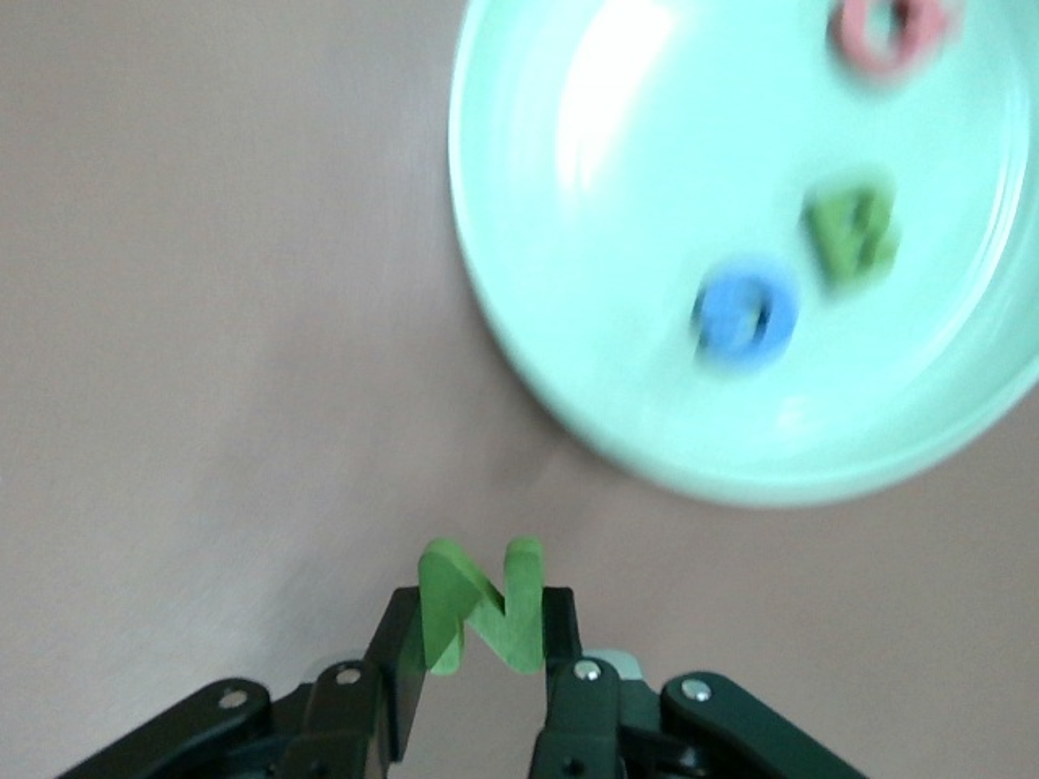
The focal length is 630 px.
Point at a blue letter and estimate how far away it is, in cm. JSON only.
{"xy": [744, 317], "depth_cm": 19.6}
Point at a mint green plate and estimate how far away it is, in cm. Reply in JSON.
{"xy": [567, 244], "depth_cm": 19.5}
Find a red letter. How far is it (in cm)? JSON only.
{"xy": [887, 30], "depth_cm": 18.9}
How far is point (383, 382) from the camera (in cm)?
20.3
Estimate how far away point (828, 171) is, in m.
0.197
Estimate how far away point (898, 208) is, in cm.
20.0
